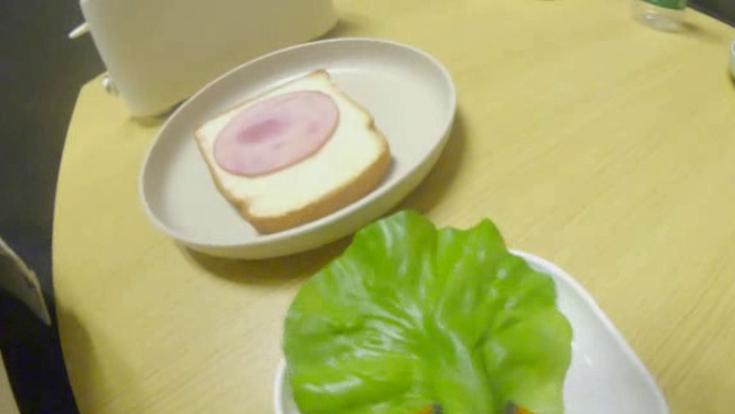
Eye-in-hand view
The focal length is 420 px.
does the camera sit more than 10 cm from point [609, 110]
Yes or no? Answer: yes
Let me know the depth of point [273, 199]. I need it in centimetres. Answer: Measured from the camera, point [273, 199] is 22.0 cm away.
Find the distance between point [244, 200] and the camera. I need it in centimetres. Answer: From the viewpoint of this photo, point [244, 200] is 22.5 cm away.
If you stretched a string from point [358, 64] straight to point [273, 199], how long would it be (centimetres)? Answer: The segment joining point [358, 64] and point [273, 199] has a length of 16.0 cm.
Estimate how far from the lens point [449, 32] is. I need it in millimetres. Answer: Point [449, 32] has a depth from the camera of 377 mm.
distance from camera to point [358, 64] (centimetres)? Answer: From the lens, point [358, 64] is about 31.5 cm away.
